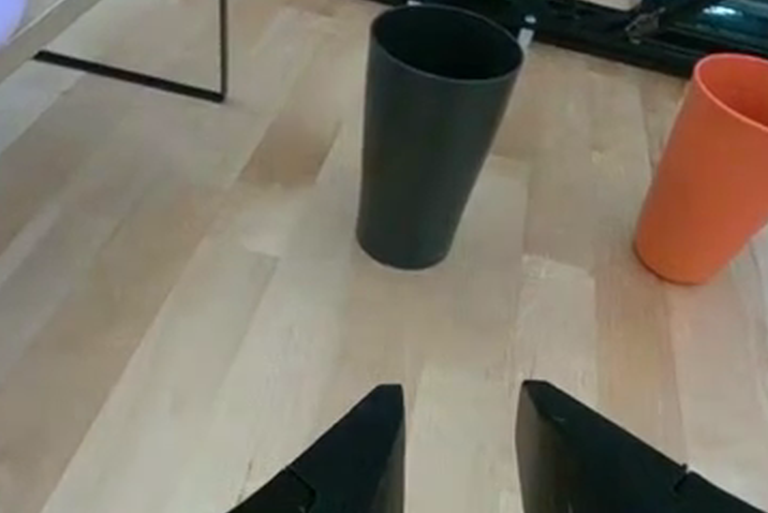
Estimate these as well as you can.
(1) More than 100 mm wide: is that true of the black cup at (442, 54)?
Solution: No
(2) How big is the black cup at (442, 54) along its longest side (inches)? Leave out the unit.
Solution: 5.7
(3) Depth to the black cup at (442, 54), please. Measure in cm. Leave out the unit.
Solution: 37.6
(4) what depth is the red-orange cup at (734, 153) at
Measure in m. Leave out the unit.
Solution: 0.365
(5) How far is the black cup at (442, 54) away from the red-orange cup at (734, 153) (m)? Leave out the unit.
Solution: 0.163
